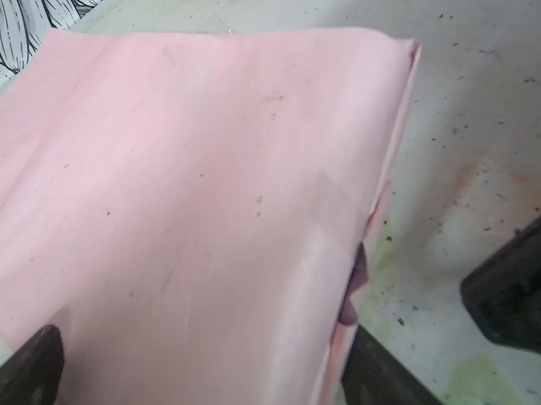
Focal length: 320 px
Say the depth of point column 437, row 376.
14.4 centimetres.
How far off is point column 485, row 196 from whoever took this picture?
16.8 centimetres.
In this image, which is closer: point column 230, row 133 or point column 446, row 126?
Point column 230, row 133.
How far would I have to move to get from point column 94, row 140 to point column 485, row 196 in a straight line?
17.5 centimetres.
In three-dimensional space, how far apart are point column 290, row 219 and point column 230, row 133?
3.5 centimetres.
